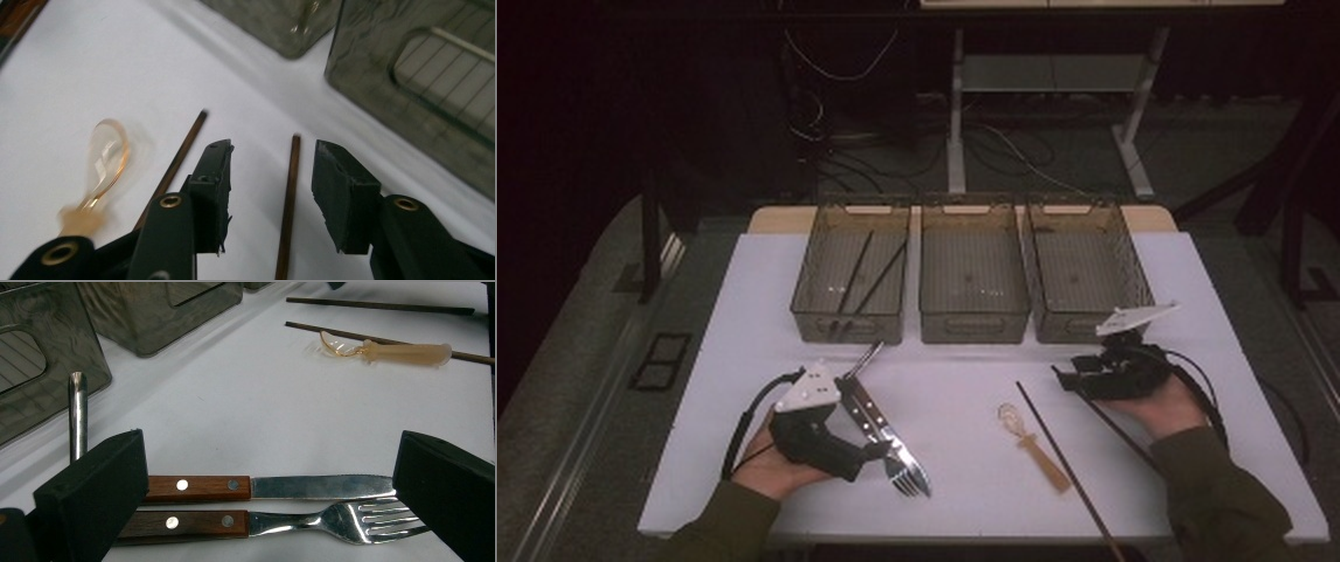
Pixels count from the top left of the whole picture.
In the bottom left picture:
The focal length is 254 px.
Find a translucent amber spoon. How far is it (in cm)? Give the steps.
Pixel: (386, 351)
Endpoints: (323, 343), (450, 357)
Apparent size = √((450 − 323)² + (357 − 343)²) = 128 px
Actual size ≈ 11.9 cm
Distance = focal length × actual size / apparent size = 254 × 11.9 / 128 = 23.6 cm
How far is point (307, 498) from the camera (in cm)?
14.2
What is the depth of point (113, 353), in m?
0.214
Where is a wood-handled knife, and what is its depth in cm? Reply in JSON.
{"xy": [263, 487], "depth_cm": 14.3}
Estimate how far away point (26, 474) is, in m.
0.141
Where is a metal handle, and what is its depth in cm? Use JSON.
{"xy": [76, 416], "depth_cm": 14.2}
